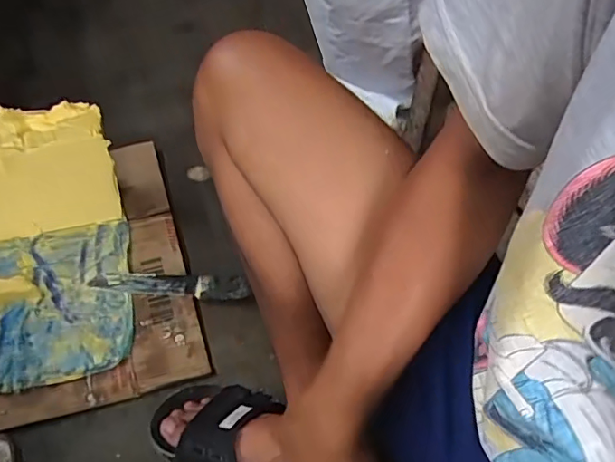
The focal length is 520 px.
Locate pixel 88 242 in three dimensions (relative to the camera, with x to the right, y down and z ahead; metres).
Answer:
(-0.355, 0.018, 0.846)

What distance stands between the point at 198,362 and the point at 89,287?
215 mm

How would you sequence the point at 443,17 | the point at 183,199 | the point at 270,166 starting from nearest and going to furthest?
the point at 443,17
the point at 270,166
the point at 183,199

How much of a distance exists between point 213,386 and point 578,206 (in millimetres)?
548

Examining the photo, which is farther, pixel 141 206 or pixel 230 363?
pixel 141 206

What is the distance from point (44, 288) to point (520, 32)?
0.729 meters

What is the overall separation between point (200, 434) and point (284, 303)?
0.679ft

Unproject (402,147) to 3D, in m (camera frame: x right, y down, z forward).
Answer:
(0.085, -0.075, 0.466)

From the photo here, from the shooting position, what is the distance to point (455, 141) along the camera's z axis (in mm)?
358

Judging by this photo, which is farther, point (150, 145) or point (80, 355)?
point (150, 145)

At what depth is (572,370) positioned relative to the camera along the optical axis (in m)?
0.282

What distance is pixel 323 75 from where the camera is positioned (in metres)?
0.467

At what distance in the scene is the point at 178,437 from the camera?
605mm

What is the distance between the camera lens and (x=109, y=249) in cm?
83.5

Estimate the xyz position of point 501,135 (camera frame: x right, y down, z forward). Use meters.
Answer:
(0.118, -0.058, 0.319)

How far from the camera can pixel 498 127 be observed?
31.7 cm

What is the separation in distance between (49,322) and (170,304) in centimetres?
16.6

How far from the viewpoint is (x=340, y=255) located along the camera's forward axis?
1.476 ft

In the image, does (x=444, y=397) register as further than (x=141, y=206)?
No

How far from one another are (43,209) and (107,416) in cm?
36.3

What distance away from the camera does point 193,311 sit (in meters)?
0.758

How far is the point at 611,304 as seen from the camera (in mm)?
259

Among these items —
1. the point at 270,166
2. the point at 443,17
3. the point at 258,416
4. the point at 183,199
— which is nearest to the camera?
the point at 443,17
